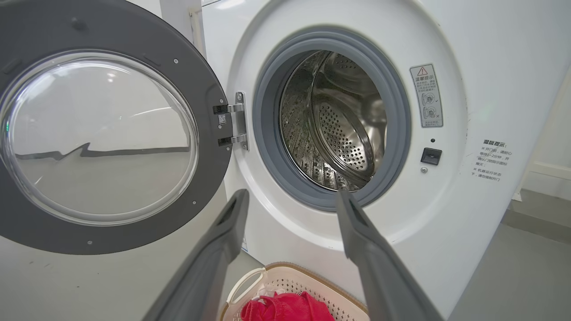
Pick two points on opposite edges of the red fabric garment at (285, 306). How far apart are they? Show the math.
Actual span: about 17.1 cm
Endpoints: (244, 306), (326, 306)
Apparent span = 326 - 244 = 82 px
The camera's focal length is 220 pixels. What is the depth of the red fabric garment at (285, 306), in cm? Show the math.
Depth = focal length * actual span / apparent span = 220 * 17.1 / 82 = 45.9 cm
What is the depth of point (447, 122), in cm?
27.3
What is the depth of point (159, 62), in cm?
38.8
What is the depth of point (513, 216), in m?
0.775
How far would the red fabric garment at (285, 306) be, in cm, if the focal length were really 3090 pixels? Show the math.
Depth = focal length * actual span / apparent span = 3090 * 17.1 / 82 = 644.4 cm
